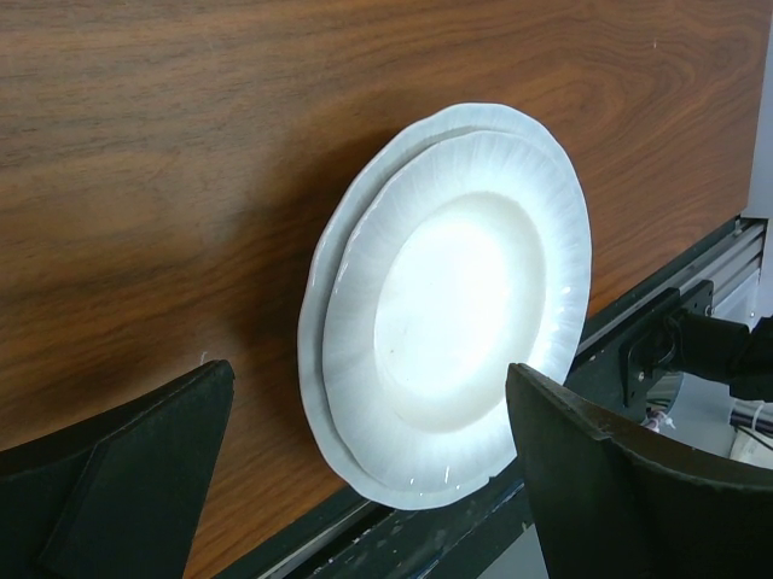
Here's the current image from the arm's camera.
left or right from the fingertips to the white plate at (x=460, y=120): right
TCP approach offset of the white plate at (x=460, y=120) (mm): 113
